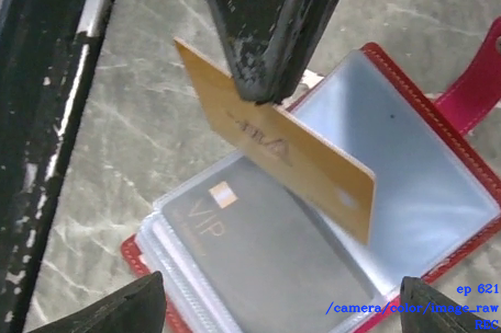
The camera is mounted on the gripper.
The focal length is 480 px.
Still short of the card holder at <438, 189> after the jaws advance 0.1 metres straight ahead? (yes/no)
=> No.
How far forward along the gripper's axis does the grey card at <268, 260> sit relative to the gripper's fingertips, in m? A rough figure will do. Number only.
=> 0.04
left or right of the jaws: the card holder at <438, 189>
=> right
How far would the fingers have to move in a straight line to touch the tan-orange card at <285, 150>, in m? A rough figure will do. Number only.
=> 0.05
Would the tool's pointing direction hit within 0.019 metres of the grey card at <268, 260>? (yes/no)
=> No.
